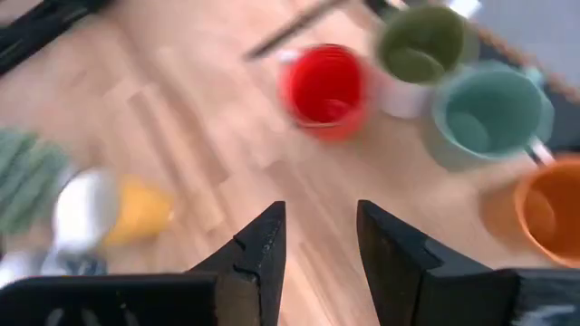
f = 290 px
> If you index the photo as a matrix with rows counted from the top, does the orange mug at (546, 195) sit in a later row than the teal mug at (490, 122)?
yes
> If an object sitting exactly at the photo's centre swapped places with the orange mug at (546, 195), which way would the orange mug at (546, 195) move, left or right?
left
